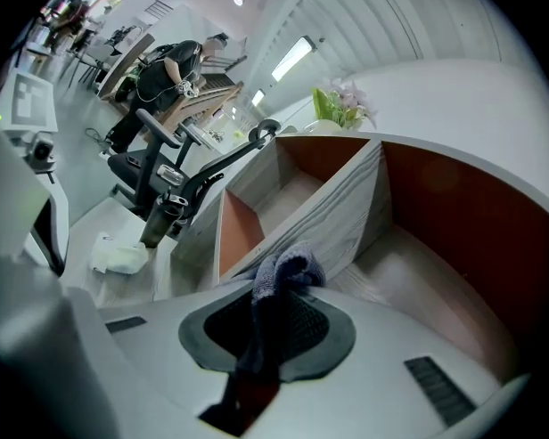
Taking depth into account, what's the distance between the cloth near (287, 265) and the point at (204, 174)? Reply in plain English.
~66.6 centimetres
24 centimetres — is the cloth near (287, 265) closer than that to the camera? (Y/N)
Y
depth of the point at (173, 117)
Reply in plain English.
The camera is 153.5 centimetres from the point at (173, 117).
How long would a straight line from the point at (173, 117) to the point at (220, 239) be? Reply in plain English.
It comes to 265.5 centimetres.
Need depth of the point at (220, 239) from the camera. Reply in plain English.
Close to 18.4 centimetres.
how far apart the point at (234, 184) and the point at (367, 140)
Reply in plain English.
Estimated: 33.8 centimetres.
